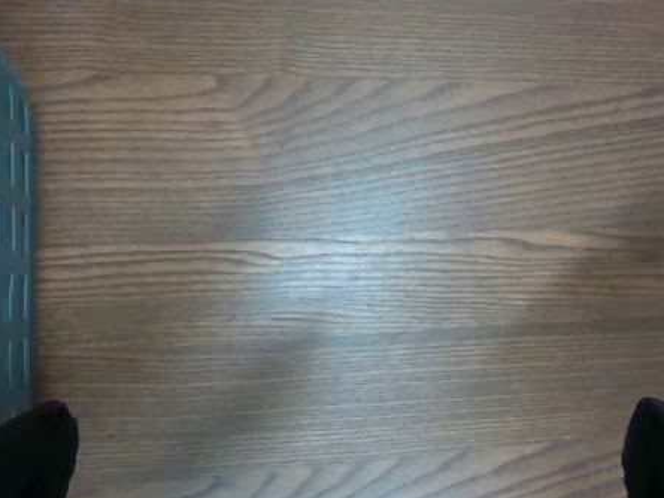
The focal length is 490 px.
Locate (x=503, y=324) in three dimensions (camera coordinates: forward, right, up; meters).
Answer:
(0.370, 0.131, -0.058)

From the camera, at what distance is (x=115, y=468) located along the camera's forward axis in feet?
1.055

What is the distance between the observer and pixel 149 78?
34.8 centimetres

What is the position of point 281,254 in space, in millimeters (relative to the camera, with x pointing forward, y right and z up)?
(350, -37, -4)

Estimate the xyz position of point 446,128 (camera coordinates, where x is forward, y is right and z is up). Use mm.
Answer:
(377, 89, 93)

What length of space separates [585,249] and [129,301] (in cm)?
34.8

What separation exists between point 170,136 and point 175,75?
0.148 ft

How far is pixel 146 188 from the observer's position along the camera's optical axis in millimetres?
340

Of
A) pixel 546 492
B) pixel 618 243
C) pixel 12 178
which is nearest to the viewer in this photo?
pixel 12 178

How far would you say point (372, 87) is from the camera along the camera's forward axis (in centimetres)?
37.1

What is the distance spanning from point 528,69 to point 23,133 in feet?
1.214

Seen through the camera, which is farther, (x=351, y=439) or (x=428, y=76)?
(x=428, y=76)

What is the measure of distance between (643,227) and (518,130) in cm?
13.2

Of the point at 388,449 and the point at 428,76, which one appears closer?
the point at 388,449

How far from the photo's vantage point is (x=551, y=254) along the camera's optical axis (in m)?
0.380

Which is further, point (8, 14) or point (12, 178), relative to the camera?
point (8, 14)

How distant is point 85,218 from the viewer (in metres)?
0.333

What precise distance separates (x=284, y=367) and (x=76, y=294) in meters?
0.150

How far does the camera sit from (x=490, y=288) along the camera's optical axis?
0.370 m

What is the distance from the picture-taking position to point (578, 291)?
0.381 m

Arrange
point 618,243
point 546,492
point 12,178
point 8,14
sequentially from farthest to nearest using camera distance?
point 618,243
point 546,492
point 8,14
point 12,178

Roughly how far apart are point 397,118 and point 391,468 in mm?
260

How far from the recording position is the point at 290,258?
1.149ft
